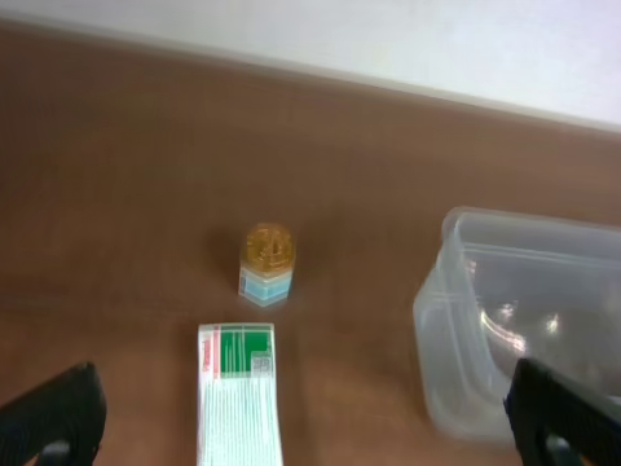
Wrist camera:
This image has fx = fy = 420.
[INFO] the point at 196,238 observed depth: 36 cm.
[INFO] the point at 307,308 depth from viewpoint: 34 cm.
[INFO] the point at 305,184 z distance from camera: 43 cm.
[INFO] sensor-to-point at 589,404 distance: 7 cm.
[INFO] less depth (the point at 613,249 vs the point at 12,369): The point at 12,369.
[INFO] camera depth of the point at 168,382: 28 cm.
